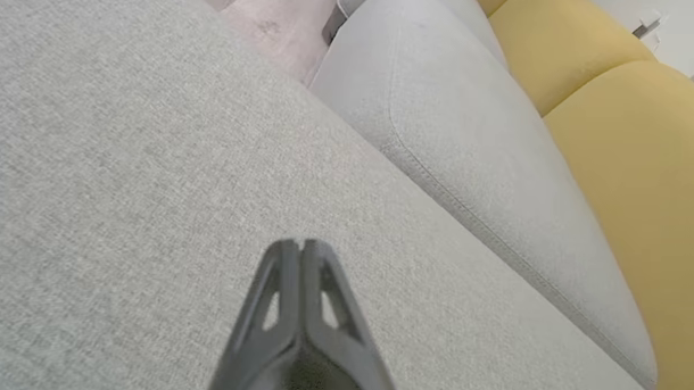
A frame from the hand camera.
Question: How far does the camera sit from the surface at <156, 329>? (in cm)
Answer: The surface at <156, 329> sits about 16.6 centimeters away.

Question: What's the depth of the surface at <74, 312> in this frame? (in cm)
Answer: Somewhere near 15.0 centimeters.

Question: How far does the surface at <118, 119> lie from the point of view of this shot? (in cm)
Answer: Its depth is about 21.6 centimeters.

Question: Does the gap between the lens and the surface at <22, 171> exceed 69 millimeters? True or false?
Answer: True

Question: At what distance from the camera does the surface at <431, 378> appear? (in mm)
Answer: I'd estimate 252 millimeters.

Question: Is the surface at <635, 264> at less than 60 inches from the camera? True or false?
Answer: True

